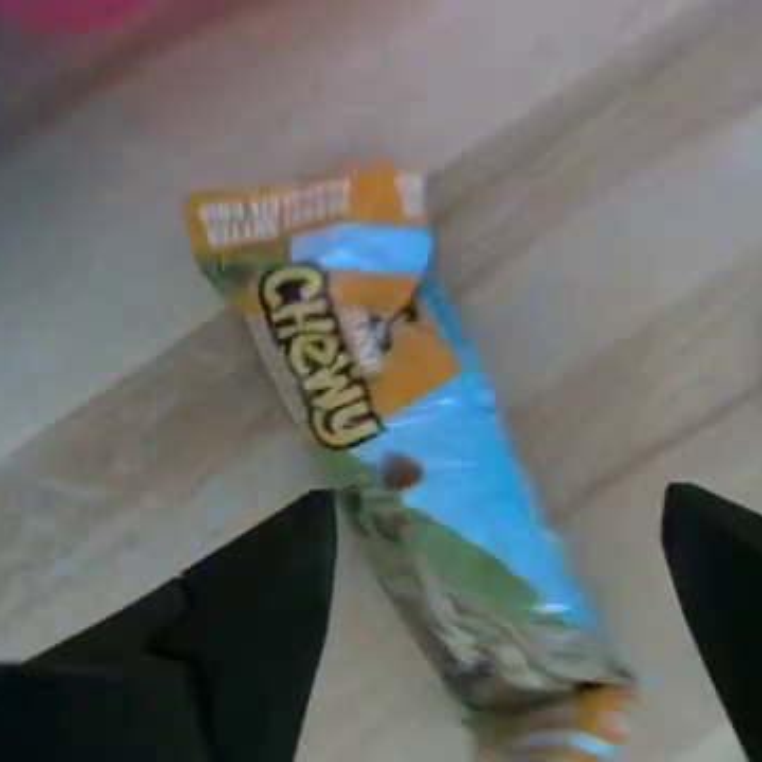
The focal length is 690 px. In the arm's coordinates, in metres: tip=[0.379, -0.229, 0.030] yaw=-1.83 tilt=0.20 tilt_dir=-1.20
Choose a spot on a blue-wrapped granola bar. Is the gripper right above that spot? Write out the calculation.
Blue-wrapped granola bar: at (396, 424)
Going straight down, the gripper lands at: (482, 486)
Error right in the image ~ -0.014 m
Error up in the image ~ 0.012 m
Image right, in the arm's axes = (cos(yaw), sin(yaw)) = (cos(-1.83), sin(-1.83)) = (-0.256, -0.967)
Image up, in the arm's axes = (-sin(yaw), cos(yaw)) = (0.967, -0.256)
Move = error right * image right + error up * image up = -0.014 * (-0.256, -0.967) + 0.012 * (0.967, -0.256) = (0.015, 0.010) m
Goal = tip + move = (0.379, -0.229) + (0.015, 0.010) = (0.394, -0.219) m
Length of the move = sqrt(0.015**2 + 0.010**2) = 0.018 m
Lined up (within 0.02 m)? 0.018 < 0.02, so yes
